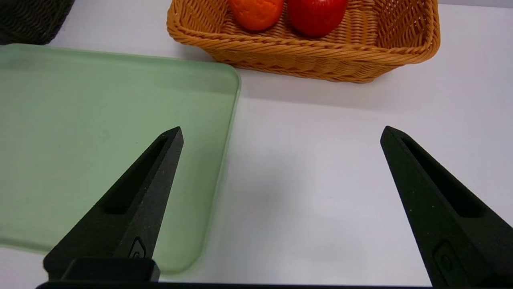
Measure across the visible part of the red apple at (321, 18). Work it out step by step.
Real size ≈ 6.7 cm
Edges: (289, 18), (342, 18)
Apparent size = 342 - 289 = 53 px
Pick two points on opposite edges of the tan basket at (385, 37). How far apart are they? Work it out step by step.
Real size ≈ 27.1 cm
Edges: (177, 41), (439, 41)
Apparent size = 439 - 177 = 262 px
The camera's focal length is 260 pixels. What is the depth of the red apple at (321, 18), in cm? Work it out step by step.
Distance = focal length · real size / apparent size = 260 · 6.7 / 53 = 32.9 cm
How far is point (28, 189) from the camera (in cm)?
31.0
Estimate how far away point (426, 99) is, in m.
0.350
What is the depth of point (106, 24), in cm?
41.8
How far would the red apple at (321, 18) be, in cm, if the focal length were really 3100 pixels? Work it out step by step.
Distance = focal length · real size / apparent size = 3100 · 6.7 / 53 = 391.9 cm
